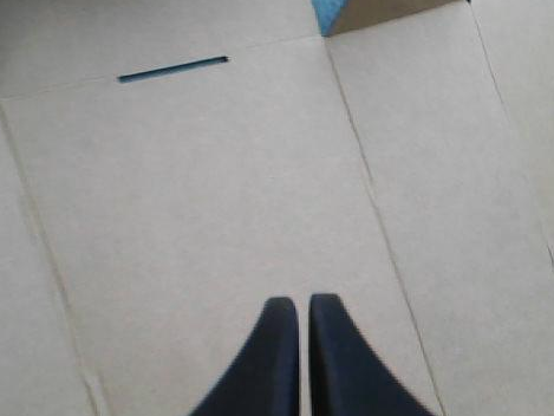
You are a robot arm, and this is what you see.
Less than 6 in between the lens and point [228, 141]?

no

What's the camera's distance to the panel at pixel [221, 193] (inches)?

12.2 in

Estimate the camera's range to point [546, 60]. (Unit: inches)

15.1 in

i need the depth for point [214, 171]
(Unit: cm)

31.1 cm

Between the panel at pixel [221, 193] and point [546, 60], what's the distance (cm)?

23.9 cm

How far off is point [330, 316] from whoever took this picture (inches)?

4.1 in

